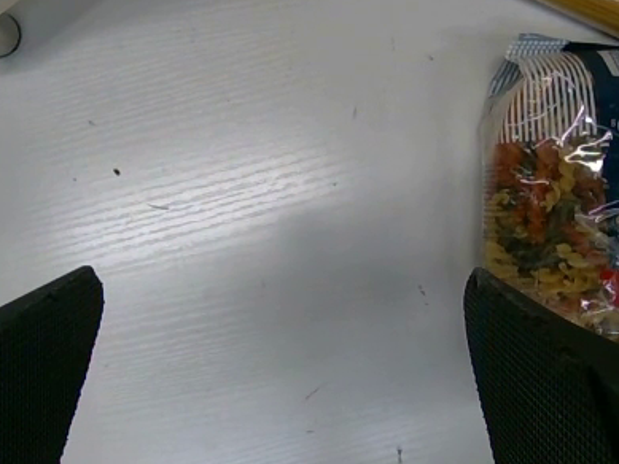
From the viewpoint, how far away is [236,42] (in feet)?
1.083

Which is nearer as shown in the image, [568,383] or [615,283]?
[568,383]

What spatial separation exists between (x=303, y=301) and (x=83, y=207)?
0.127 metres

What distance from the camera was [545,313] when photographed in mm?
113

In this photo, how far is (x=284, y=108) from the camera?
33.2cm

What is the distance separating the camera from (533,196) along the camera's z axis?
0.970ft

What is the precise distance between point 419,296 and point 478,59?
0.132 meters

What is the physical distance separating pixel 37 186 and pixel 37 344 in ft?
0.787

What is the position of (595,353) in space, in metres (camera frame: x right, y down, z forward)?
(0.042, 0.018, 0.093)

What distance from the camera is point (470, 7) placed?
1.093 feet

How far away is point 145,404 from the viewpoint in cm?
33.4

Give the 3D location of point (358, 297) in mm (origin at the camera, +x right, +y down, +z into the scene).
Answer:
(26, 35, 336)

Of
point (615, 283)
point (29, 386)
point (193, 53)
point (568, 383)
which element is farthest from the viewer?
point (193, 53)

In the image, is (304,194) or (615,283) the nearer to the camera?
(615,283)

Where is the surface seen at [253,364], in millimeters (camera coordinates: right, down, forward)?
(-30, 70, 335)

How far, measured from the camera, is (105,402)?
13.12 inches

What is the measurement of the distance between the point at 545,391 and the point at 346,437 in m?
0.253

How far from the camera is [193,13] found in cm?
32.9

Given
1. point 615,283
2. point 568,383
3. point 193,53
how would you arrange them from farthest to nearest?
point 193,53 > point 615,283 > point 568,383

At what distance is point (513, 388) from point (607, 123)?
208 millimetres

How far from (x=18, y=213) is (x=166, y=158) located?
8.4 centimetres

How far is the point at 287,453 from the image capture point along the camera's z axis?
33.7 cm

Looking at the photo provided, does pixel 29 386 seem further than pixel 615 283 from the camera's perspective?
No
